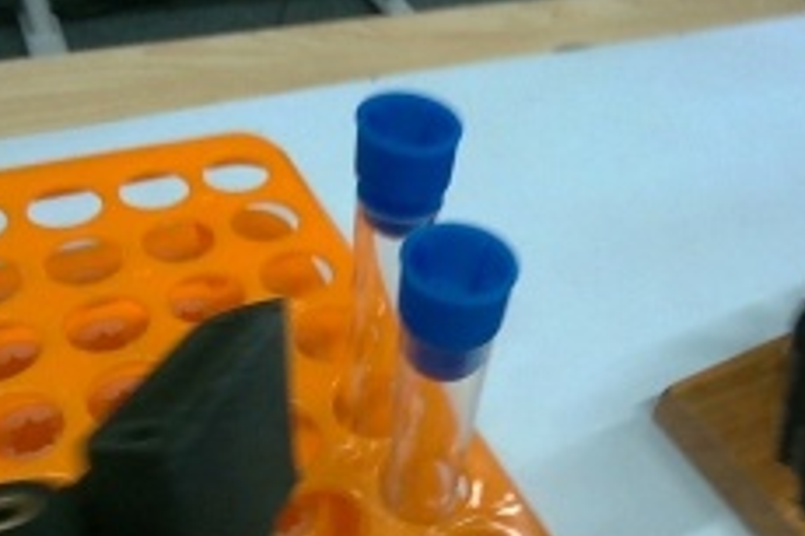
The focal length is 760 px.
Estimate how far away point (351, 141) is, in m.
0.318
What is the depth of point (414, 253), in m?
0.103
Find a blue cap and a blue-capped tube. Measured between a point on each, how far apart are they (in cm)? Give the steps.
Blue cap: pixel (411, 127), depth ≈ 11.8 cm
Blue-capped tube: pixel (460, 271), depth ≈ 10.4 cm
Gap in the image plane ≈ 2.5 cm
Depth gap = 11.8 - 10.4 = 1.4 cm
Total distance = √(gap in the image plane² + depth gap²) = √(2.5² + 1.4²) = 2.9 cm
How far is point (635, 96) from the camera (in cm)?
38.4
